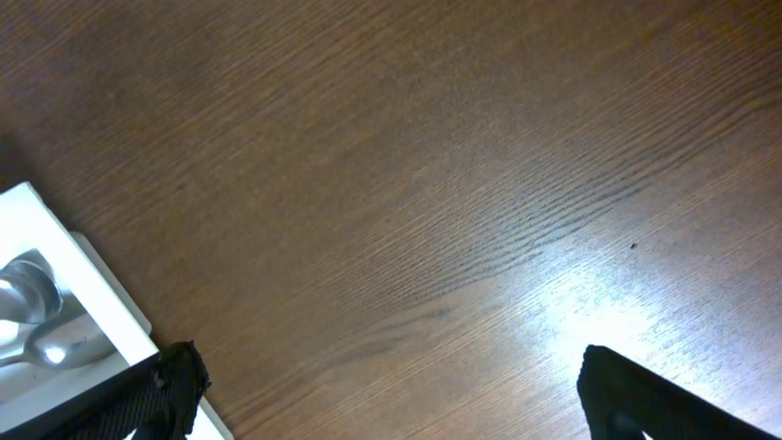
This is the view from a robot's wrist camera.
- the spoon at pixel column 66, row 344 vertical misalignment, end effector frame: 0.104 m down.
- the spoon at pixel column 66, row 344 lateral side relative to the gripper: Left.
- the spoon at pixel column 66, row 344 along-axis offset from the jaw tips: 0.120 m.
